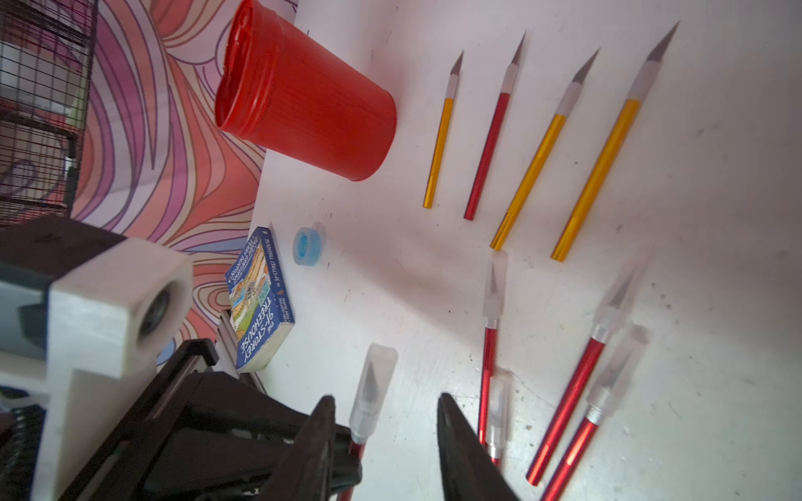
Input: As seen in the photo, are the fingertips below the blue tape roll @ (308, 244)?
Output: yes
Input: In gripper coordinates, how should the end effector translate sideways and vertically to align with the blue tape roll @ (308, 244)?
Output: left: 11.1 cm / down: 8.0 cm
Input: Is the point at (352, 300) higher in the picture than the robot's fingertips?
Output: yes
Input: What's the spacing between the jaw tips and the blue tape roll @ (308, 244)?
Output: 31.7 cm
